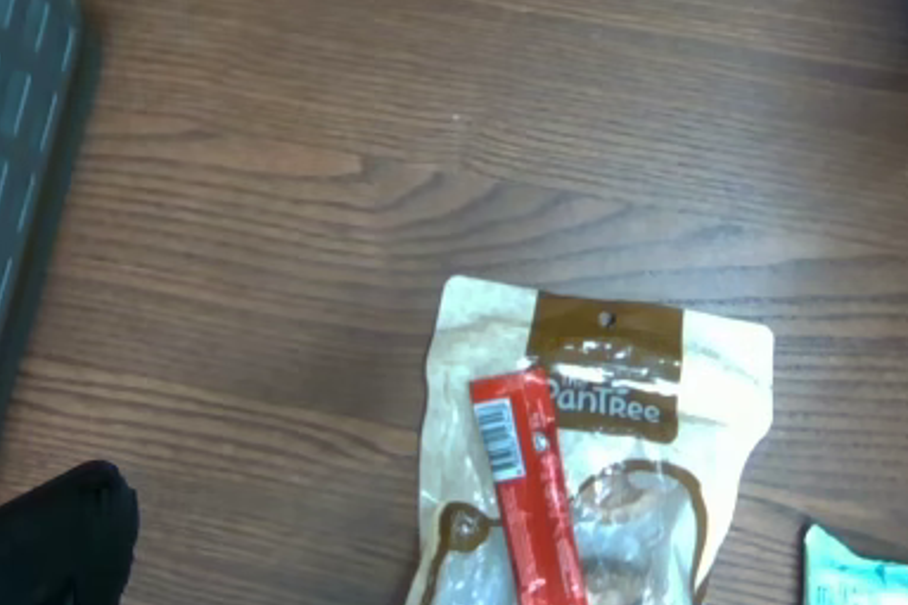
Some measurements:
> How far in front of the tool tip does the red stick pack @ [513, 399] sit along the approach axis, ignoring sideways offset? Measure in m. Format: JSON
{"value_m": 0.191}
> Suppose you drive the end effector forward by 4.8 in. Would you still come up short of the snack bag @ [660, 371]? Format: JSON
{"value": true}
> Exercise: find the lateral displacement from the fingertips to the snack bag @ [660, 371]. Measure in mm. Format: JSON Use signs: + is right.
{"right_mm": 58}
